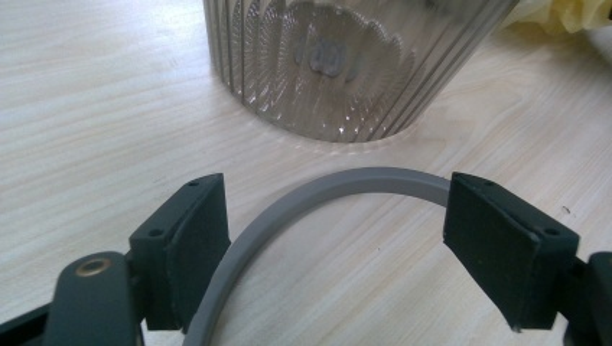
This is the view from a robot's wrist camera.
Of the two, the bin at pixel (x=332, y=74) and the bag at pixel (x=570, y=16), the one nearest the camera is the bin.
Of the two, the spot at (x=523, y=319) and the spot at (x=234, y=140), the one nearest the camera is the spot at (x=523, y=319).
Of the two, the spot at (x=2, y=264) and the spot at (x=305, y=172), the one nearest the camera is the spot at (x=2, y=264).
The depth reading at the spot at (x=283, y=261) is 15.5 centimeters.
